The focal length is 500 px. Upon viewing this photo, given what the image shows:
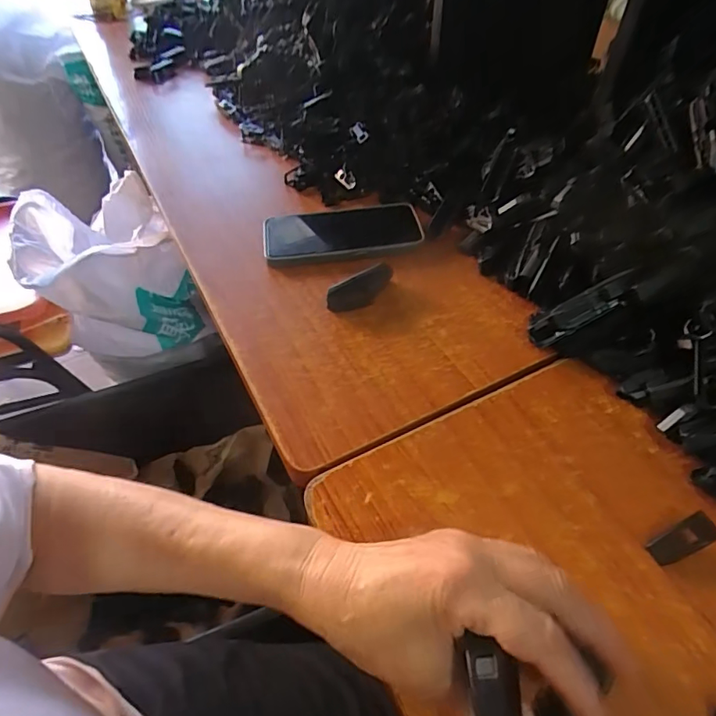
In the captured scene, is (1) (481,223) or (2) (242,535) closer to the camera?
(2) (242,535)

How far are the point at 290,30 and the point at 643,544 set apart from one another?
849mm

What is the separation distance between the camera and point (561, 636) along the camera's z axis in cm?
22.4

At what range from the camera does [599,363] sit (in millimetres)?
404

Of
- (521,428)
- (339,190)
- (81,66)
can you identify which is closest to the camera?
(521,428)

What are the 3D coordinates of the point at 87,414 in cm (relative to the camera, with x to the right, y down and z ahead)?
(-50.2, 10.5, 92.1)

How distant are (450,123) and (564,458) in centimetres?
46.4

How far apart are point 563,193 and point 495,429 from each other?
25.5cm

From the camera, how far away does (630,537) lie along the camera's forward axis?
325 millimetres

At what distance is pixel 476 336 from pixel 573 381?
3.47 inches

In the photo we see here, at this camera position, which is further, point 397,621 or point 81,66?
point 81,66

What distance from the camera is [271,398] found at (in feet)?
1.312

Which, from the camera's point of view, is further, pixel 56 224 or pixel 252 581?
pixel 56 224

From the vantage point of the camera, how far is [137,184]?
68.7cm

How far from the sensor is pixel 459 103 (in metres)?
0.650

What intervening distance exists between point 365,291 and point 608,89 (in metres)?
0.367

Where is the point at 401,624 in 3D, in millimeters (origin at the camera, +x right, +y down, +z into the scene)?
(20, 125, 234)

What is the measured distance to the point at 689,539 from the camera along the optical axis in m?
0.310

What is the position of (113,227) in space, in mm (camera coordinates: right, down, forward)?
(-365, -194, 741)

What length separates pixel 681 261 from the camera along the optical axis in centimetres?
37.4

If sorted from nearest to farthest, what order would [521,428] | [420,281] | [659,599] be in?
[659,599] < [521,428] < [420,281]

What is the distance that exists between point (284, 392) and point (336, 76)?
1.638 ft

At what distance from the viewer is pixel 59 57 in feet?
3.961
